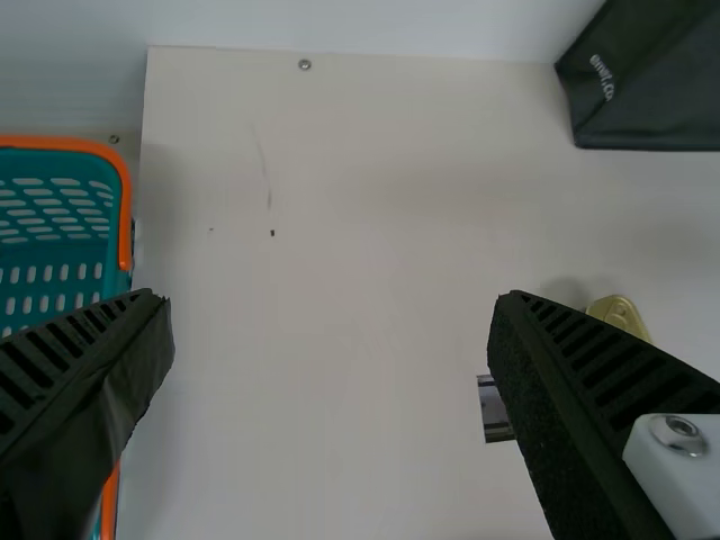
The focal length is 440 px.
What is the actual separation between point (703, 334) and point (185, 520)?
543 mm

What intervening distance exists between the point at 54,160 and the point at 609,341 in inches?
17.92

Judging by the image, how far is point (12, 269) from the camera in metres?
0.520

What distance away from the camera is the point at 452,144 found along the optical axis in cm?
49.6

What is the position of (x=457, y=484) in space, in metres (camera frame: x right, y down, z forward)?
(0.086, 0.196, 0.386)

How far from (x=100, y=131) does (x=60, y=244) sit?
0.530ft

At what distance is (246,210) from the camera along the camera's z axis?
1.427 ft

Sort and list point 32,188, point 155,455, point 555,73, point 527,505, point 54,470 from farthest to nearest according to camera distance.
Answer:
1. point 555,73
2. point 32,188
3. point 527,505
4. point 155,455
5. point 54,470

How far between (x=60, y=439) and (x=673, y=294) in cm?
57.1

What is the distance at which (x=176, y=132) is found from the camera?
450mm

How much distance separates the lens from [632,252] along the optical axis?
1.607 ft

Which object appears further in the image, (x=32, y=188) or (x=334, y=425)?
(x=32, y=188)

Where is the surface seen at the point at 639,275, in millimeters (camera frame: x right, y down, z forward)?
(310, 13, 482)

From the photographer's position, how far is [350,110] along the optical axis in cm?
48.8

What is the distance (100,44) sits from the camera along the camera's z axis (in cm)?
46.3

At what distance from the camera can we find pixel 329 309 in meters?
0.417

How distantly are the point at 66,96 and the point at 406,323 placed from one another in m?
0.490

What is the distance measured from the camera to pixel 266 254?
0.424 meters

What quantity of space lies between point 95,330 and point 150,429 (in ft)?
1.049

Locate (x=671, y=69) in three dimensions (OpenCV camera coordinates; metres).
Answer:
(0.306, -0.191, 0.428)

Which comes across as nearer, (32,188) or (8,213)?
(32,188)

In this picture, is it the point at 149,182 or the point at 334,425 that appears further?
the point at 149,182

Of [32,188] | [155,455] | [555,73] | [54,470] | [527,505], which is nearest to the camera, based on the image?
[54,470]
